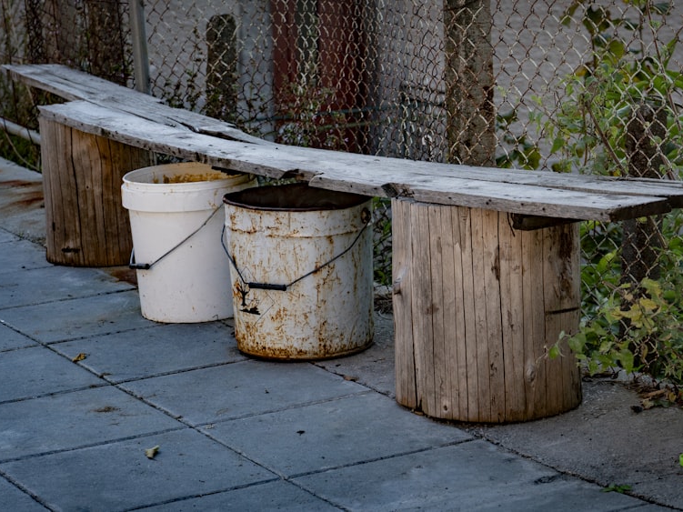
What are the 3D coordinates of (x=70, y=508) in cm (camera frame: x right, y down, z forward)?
(-88, 83, 382)

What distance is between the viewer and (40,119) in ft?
22.7

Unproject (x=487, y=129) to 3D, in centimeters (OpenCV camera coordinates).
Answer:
(68, -59, 536)

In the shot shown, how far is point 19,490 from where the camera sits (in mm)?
3969

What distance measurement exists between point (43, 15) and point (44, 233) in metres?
1.96

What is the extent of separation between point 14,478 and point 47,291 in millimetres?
2621

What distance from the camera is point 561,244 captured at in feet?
14.4

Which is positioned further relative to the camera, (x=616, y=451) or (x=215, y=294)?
(x=215, y=294)

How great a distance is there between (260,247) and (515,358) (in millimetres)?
1412

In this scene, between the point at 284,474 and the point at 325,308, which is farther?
the point at 325,308

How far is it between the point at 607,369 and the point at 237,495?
178cm

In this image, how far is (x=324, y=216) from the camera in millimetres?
5147

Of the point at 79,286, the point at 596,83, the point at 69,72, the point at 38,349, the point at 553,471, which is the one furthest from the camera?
the point at 69,72

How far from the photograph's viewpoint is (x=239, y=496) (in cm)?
387

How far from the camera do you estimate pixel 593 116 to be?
15.1 ft

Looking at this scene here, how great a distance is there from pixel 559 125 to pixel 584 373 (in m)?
1.07

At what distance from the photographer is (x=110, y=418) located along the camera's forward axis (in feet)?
15.3

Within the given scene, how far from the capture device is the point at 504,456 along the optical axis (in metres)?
4.12

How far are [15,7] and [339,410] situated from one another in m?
7.92

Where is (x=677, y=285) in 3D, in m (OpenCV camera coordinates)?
(1.27, 0.11, 4.34)

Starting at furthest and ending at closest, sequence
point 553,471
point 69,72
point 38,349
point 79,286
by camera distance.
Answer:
point 69,72
point 79,286
point 38,349
point 553,471

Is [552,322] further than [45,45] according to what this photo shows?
No

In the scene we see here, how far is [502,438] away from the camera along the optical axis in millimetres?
4281
